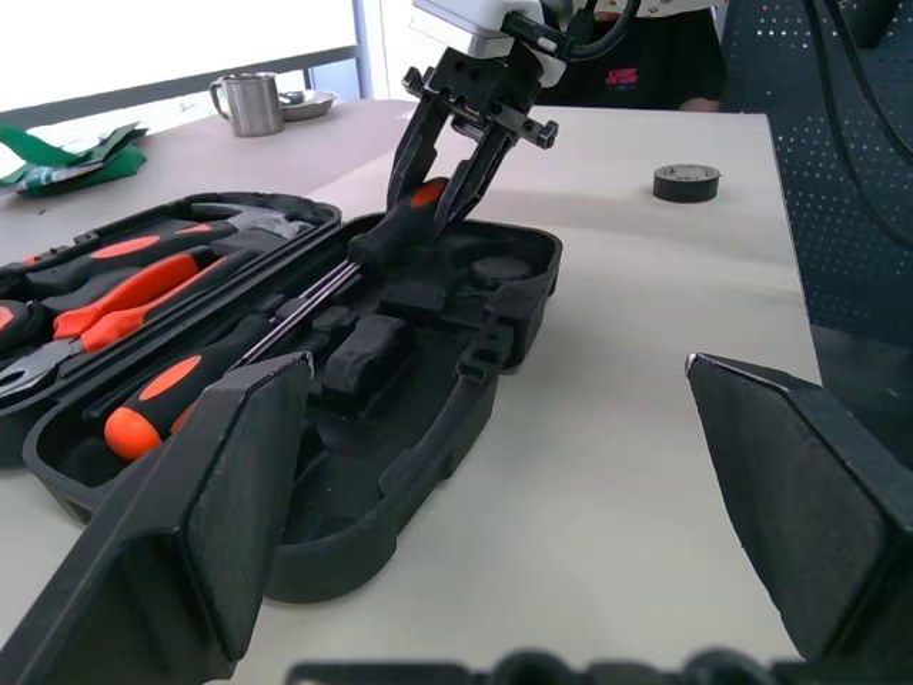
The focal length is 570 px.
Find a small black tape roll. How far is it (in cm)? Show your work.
Pixel: (686, 181)
Endpoints: (654, 184), (718, 184)
Apparent size = 718 - 654 = 64 px
True size: about 4.9 cm
Distance = focal length * true size / apparent size = 570 * 4.9 / 64 = 43.6 cm
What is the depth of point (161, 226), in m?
0.376
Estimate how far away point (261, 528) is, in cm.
7.7
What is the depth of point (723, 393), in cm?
9.0
